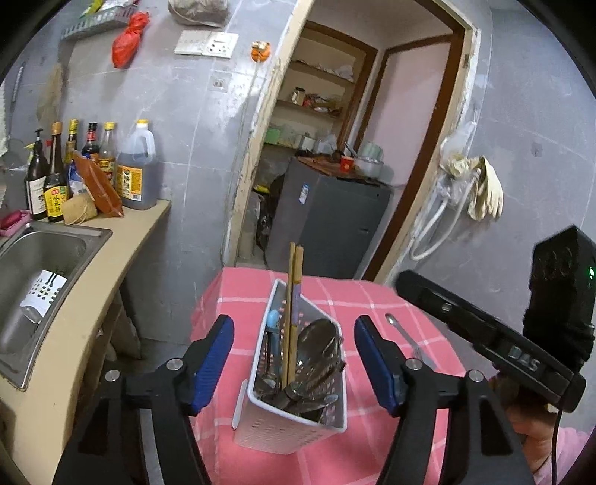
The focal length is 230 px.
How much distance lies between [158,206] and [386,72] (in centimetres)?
188.9

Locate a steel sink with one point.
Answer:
(34, 257)

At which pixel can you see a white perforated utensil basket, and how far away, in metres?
(283, 429), 0.133 metres

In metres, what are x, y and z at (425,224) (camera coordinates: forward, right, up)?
(0.871, 0.566, 0.156)

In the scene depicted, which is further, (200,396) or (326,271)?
(326,271)

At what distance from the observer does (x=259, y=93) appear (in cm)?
52.3

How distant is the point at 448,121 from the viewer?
0.66 m

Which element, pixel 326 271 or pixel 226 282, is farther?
pixel 326 271

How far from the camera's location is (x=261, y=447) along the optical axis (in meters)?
0.19

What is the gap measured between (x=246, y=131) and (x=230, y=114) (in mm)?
72

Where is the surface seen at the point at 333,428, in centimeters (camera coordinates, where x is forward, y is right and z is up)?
(12.7, 2.7, -11.6)

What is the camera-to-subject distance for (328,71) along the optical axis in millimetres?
1434

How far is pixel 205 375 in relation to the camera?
7.7cm

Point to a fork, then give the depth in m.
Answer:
(419, 353), 0.384 m

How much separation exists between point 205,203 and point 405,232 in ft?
2.67

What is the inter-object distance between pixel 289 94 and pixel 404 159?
3.746 ft

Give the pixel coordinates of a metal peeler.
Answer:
(331,346)

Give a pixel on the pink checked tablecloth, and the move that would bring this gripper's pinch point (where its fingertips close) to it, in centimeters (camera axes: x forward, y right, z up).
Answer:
(373,299), offset (35.1, 17.3, -5.0)

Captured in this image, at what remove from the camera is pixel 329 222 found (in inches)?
47.87

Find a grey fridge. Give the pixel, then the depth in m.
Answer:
(328,213), 1.183 m

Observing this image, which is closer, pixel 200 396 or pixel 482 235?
pixel 200 396

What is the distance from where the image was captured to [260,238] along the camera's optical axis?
1.84 m

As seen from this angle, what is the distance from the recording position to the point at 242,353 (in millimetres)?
308
